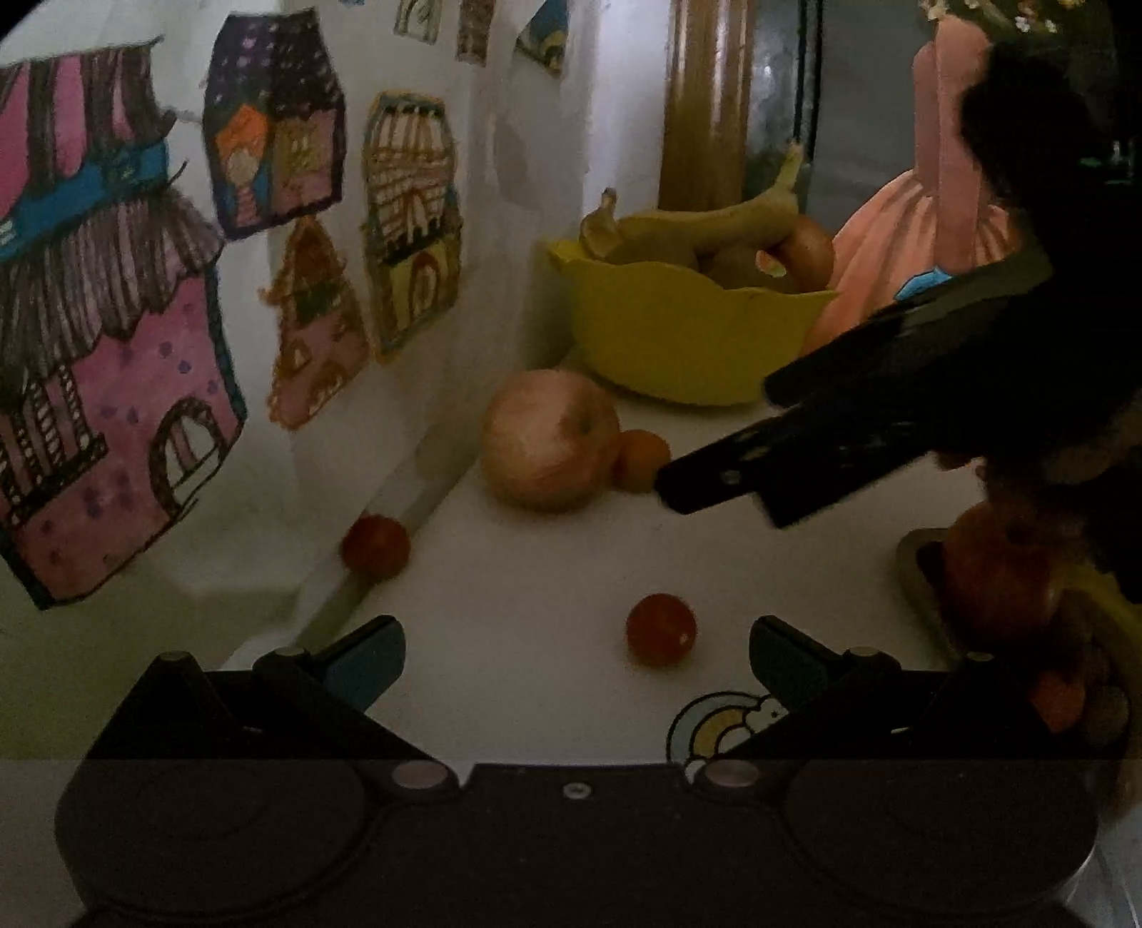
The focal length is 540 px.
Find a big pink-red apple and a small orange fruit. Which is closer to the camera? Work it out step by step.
Big pink-red apple: at (547, 440), depth ≈ 22.3 cm
Small orange fruit: at (642, 459), depth ≈ 26.3 cm
Compare the depths: 22.3 < 26.3
Answer: big pink-red apple
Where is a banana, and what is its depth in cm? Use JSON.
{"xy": [714, 221], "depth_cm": 32.3}
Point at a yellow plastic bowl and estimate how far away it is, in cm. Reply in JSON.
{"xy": [684, 335], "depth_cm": 30.7}
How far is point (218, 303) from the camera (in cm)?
10.1
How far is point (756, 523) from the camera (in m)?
0.258
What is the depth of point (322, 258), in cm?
13.5
